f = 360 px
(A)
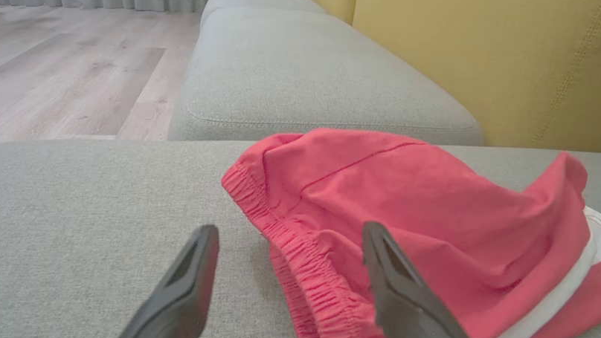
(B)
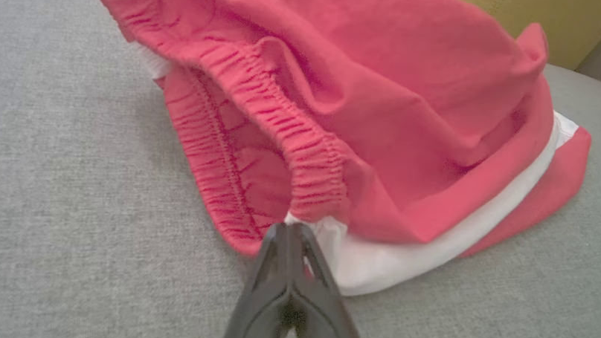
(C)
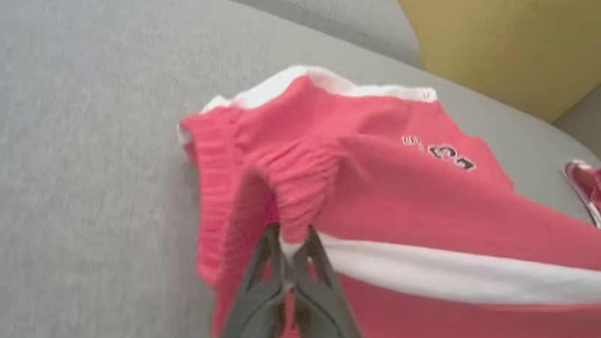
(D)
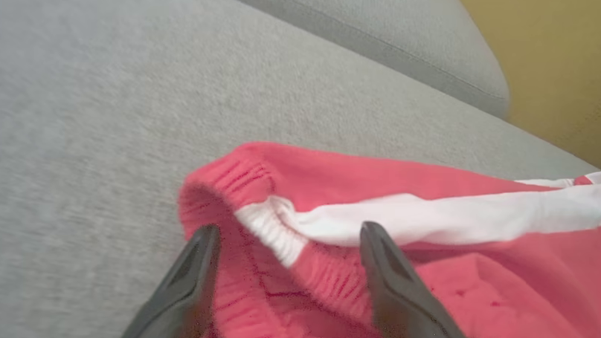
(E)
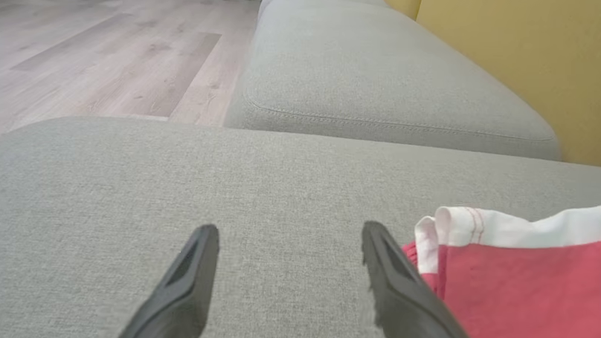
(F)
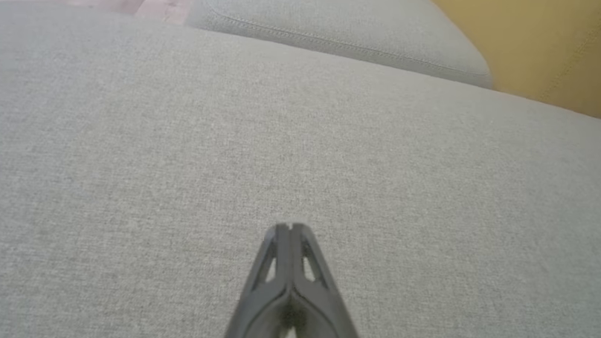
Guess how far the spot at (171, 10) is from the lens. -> 139.6 cm
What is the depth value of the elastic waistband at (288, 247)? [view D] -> 10.0 cm
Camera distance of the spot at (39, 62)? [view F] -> 28.5 cm
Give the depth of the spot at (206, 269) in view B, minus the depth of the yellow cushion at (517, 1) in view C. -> -47.3 cm
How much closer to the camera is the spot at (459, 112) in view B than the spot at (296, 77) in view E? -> 46.2 cm
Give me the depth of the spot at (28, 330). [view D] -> 8.4 cm
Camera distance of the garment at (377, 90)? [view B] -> 13.0 cm
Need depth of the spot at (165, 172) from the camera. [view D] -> 13.1 cm
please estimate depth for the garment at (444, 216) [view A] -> 20.2 cm
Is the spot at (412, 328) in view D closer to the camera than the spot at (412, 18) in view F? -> Yes
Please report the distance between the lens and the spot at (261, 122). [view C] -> 19.1 cm
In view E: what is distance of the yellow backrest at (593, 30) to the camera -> 64.0 cm
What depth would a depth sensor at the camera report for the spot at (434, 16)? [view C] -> 74.4 cm
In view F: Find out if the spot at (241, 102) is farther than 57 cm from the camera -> No
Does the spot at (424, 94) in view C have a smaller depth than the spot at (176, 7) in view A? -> Yes
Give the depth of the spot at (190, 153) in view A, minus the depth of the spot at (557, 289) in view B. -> 22.0 cm
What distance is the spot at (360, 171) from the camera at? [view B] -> 12.4 cm
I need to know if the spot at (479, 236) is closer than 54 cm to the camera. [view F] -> Yes
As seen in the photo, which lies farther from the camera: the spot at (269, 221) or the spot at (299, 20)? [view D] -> The spot at (299, 20)
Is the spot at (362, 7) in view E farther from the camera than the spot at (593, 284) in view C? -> Yes
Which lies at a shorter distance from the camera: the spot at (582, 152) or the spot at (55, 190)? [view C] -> The spot at (55, 190)
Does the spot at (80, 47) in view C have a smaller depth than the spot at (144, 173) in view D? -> No
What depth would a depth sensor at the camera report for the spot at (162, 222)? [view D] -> 11.8 cm
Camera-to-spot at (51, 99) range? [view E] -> 124.1 cm
